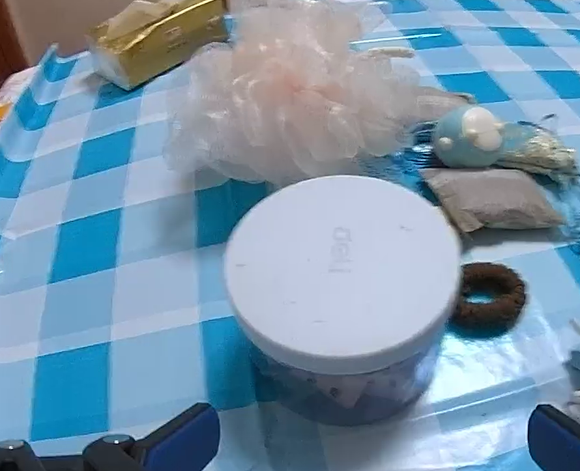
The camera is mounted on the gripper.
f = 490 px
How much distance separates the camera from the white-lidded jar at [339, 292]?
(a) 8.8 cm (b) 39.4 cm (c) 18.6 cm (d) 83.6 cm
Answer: c
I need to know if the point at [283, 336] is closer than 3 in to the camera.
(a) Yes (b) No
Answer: b
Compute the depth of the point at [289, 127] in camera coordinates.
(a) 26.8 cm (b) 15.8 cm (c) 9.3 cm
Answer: a
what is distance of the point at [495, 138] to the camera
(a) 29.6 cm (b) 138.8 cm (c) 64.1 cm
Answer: a
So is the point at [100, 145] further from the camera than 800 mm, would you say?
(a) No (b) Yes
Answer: a
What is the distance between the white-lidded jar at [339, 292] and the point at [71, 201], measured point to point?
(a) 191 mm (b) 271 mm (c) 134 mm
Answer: b
